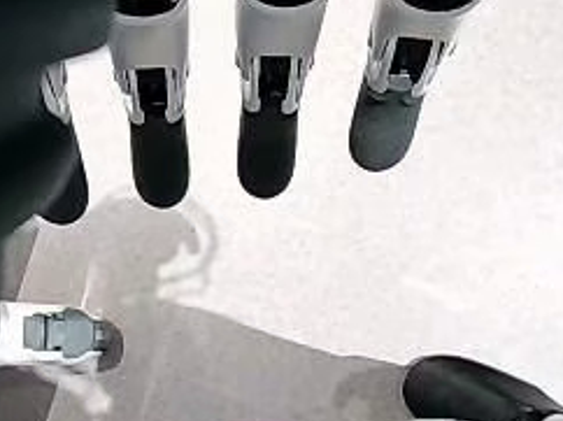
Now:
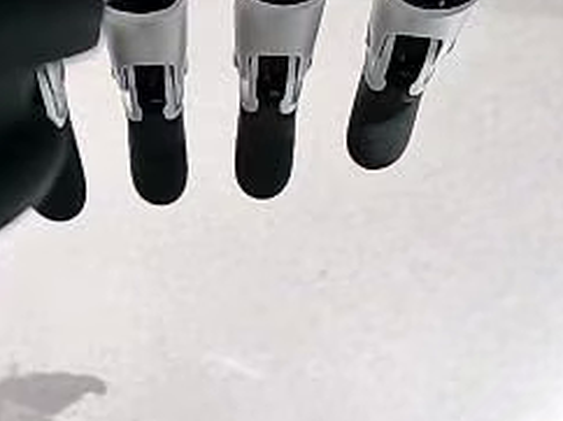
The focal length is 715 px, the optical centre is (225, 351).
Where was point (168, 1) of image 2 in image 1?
on the gripper
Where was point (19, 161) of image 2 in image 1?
on the gripper
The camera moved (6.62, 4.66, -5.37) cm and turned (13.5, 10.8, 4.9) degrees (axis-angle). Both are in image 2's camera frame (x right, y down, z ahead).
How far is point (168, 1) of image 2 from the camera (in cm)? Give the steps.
Match in image 1: it moves with the camera, so can't triangulate
Estimated depth ≈ 12.6 cm
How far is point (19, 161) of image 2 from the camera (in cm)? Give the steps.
Match in image 1: it moves with the camera, so can't triangulate
Estimated depth ≈ 5.8 cm
